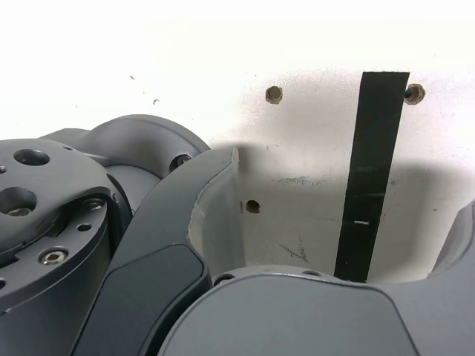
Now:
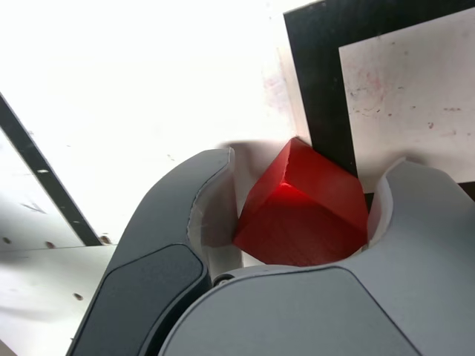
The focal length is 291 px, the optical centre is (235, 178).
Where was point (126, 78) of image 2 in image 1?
out of view
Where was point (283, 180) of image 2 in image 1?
out of view
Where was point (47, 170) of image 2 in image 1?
[371, 224]
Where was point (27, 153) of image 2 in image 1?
[360, 200]
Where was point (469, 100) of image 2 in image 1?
out of view
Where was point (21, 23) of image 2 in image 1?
out of view
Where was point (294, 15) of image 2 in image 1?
out of view
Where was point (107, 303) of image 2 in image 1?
on the gripper
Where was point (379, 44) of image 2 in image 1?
out of view
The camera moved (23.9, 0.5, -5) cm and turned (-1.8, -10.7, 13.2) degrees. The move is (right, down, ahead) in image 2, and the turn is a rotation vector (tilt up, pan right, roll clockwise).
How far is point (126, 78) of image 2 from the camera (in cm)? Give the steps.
In image 1: out of view, so can't triangulate
Estimated depth ≈ 14.6 cm
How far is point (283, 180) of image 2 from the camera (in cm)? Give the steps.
In image 1: out of view, so can't triangulate
Estimated depth ≈ 10.5 cm
